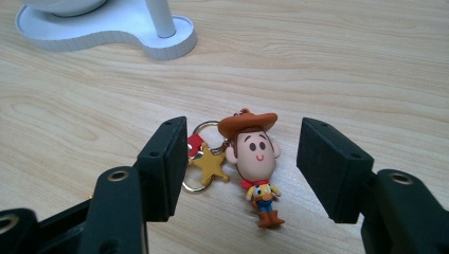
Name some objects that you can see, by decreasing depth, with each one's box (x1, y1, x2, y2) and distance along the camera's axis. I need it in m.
white plastic stand: [16, 0, 197, 60], 0.248 m
cowboy figure keychain: [218, 109, 285, 228], 0.143 m

